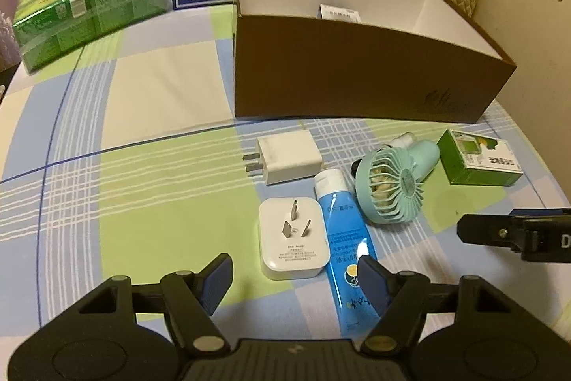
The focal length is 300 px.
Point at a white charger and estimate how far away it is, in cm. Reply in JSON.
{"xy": [286, 157], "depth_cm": 25.3}
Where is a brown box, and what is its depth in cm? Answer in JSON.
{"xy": [342, 70], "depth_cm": 26.5}
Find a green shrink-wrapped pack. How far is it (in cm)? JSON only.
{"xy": [85, 3], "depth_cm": 28.6}
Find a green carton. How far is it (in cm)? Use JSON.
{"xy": [480, 163], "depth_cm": 27.9}
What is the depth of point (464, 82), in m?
0.294
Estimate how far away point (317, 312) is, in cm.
20.8
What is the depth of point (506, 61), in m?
0.288
